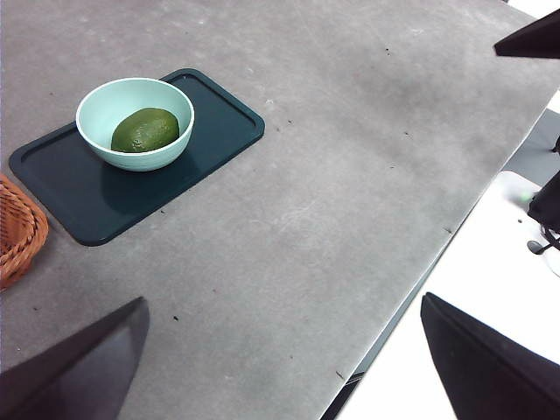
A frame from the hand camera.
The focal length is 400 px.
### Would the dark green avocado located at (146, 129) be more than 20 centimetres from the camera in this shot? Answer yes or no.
yes

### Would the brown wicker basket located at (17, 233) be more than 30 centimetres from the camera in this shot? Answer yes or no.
yes

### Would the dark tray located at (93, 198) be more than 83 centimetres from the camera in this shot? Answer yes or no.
no

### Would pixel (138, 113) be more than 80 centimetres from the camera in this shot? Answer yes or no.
no

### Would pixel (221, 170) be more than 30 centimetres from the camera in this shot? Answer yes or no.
yes

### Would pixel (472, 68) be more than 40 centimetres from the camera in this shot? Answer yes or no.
yes

